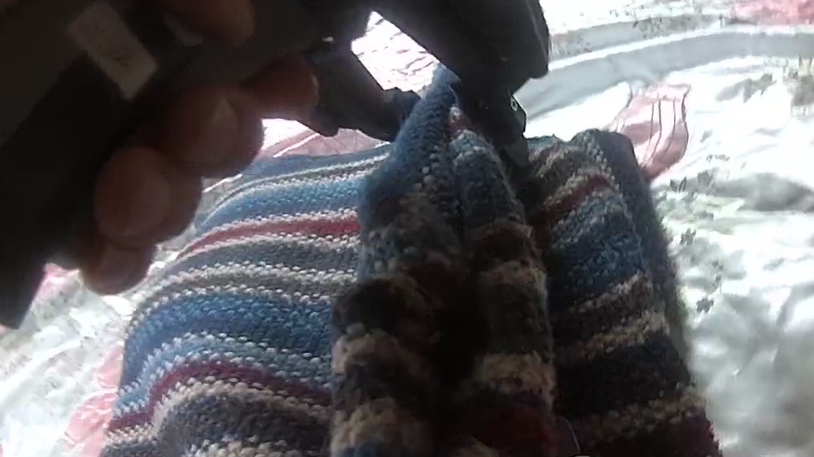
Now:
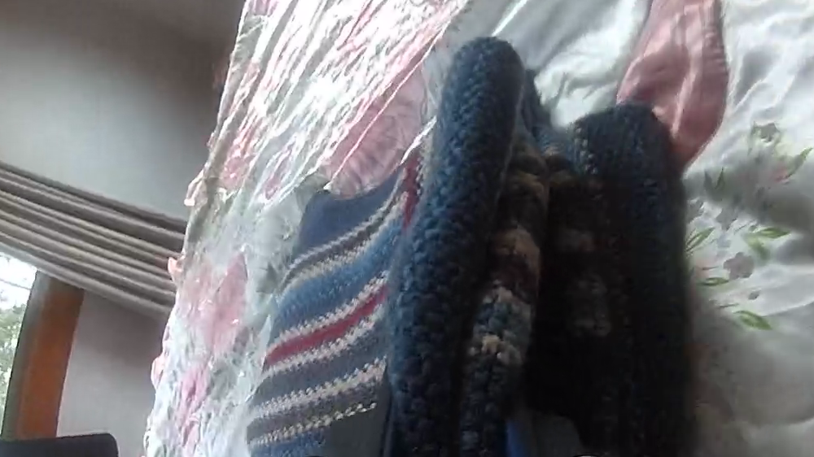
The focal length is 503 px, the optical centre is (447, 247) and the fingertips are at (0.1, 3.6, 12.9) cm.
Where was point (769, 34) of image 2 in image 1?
[721, 120]
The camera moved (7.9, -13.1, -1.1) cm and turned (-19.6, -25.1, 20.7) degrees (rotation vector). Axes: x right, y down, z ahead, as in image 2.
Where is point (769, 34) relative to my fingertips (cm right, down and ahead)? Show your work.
Match in image 1: (721, 120)
Lens distortion: too large to triangulate
Depth ≈ 13.3 cm
Right of the camera ≈ 10.9 cm
Down from the camera ≈ -7.2 cm
From the fingertips = (right, down, depth) - fingertips = (10.9, -7.2, 13.3) - (0.1, 3.6, 12.9) = (10.8, -10.8, 0.4) cm
Would closing now pinch that exact spot? no
